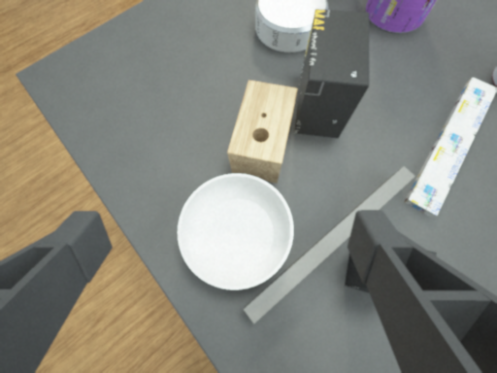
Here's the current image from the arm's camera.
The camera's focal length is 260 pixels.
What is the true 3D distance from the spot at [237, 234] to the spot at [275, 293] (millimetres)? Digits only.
63
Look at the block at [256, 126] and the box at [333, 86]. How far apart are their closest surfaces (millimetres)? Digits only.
5
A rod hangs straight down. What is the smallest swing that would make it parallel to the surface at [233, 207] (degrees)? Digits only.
90
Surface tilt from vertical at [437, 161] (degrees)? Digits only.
90
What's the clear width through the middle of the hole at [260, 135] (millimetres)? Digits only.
15
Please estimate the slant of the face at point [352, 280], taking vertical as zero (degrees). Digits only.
0
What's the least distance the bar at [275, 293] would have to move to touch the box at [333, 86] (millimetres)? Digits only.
64
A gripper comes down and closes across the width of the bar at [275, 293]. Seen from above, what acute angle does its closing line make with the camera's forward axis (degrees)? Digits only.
39
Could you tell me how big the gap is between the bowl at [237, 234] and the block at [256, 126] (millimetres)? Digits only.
12
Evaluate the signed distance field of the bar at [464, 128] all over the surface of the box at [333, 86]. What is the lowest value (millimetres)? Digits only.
87
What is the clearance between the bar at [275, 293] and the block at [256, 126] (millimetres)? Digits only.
68
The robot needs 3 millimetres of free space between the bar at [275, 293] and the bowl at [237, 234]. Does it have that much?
Yes
